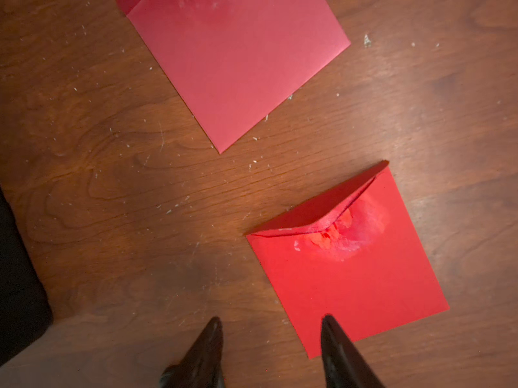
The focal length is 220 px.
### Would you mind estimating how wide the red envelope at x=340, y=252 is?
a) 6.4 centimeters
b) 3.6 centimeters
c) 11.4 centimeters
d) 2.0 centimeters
c

